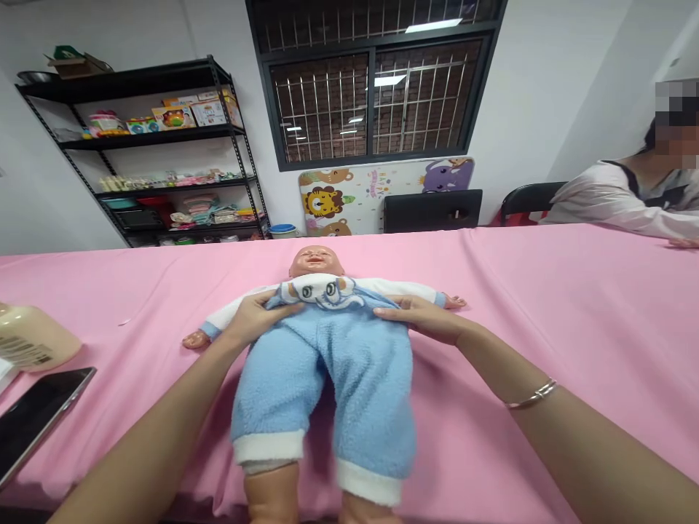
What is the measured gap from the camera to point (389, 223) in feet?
8.268

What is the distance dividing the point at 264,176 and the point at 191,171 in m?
0.667

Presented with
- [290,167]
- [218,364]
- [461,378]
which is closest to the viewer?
[218,364]

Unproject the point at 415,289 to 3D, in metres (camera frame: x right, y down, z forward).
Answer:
(0.112, 0.064, 0.438)

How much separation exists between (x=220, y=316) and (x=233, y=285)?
0.189 metres

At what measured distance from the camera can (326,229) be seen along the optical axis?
2.331 meters

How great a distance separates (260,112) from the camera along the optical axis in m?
1.800

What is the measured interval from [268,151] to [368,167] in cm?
92.1

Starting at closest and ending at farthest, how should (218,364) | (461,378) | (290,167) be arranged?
1. (218,364)
2. (461,378)
3. (290,167)

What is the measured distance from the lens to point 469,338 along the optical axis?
286mm

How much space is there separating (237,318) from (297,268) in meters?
0.179

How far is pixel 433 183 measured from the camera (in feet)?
7.864

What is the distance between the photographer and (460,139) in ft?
7.222

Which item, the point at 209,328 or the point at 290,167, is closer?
the point at 209,328

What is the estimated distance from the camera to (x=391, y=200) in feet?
7.706

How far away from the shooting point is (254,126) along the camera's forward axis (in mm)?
1858

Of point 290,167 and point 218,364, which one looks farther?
point 290,167

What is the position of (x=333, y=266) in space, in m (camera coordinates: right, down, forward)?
(-0.034, 0.011, 0.442)

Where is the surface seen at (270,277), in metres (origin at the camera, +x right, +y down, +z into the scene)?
(-0.200, 0.051, 0.554)

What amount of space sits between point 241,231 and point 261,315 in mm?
2116

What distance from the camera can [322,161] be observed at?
217.4cm

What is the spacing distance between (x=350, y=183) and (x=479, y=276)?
6.243ft
